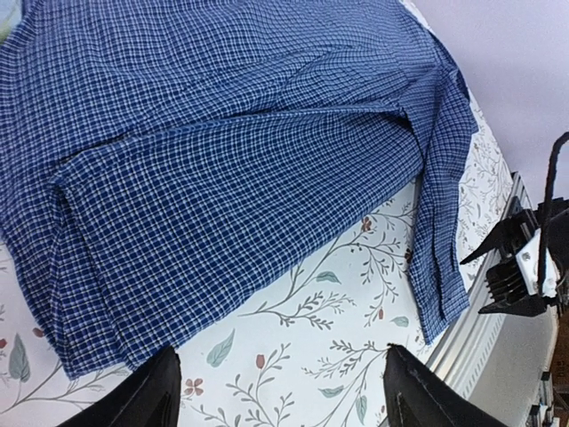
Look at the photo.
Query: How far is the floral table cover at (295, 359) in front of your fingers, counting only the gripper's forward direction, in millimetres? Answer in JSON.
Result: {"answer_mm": 88}
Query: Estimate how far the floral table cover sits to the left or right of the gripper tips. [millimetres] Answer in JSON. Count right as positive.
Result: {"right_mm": 10}
